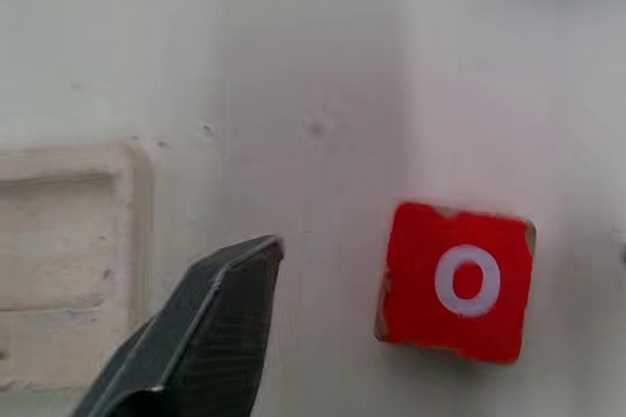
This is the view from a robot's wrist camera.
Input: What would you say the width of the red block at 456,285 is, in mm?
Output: 29 mm wide.
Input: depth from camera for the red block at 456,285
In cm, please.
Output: Looks like 9.8 cm.
